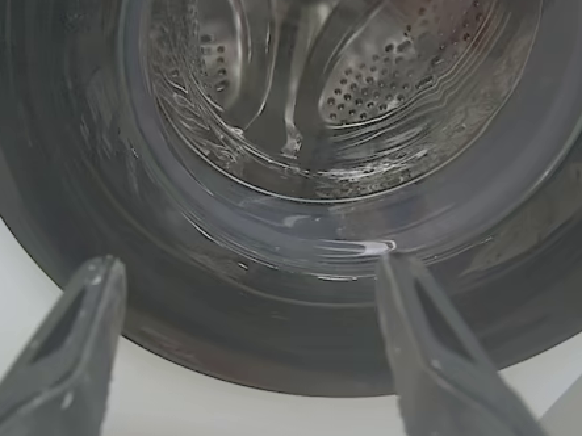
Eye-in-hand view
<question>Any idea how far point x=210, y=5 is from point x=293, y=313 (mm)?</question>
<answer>227</answer>
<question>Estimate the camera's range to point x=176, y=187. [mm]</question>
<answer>474</answer>
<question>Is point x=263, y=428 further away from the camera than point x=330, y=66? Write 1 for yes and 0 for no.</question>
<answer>1</answer>
